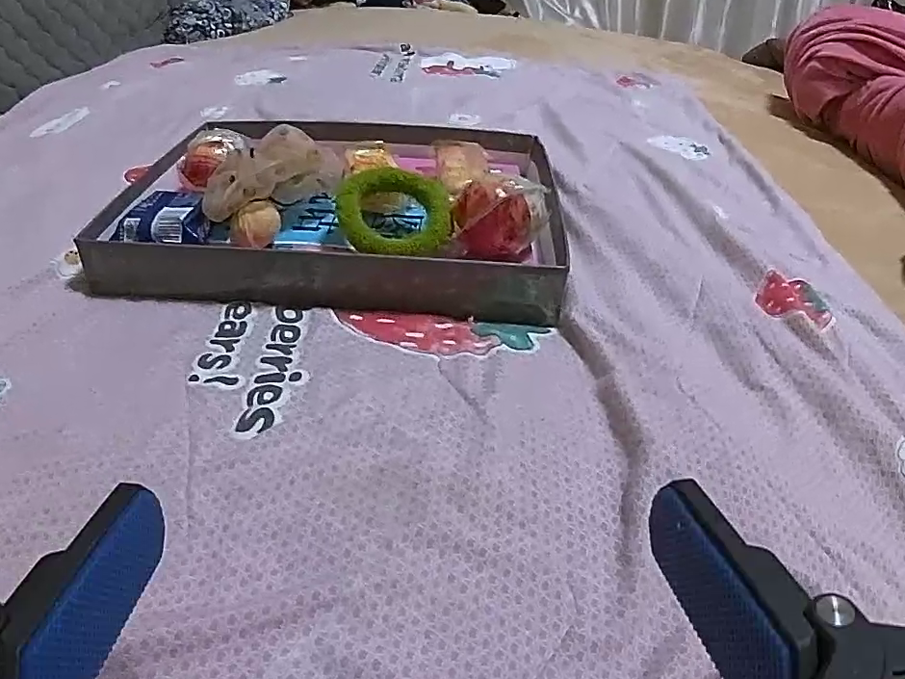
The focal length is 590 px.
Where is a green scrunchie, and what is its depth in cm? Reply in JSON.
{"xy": [365, 183], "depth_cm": 37.7}
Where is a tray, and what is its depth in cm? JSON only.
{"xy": [140, 271], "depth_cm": 33.2}
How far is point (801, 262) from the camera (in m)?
0.383
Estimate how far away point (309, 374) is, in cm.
27.4
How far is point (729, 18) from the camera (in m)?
2.237
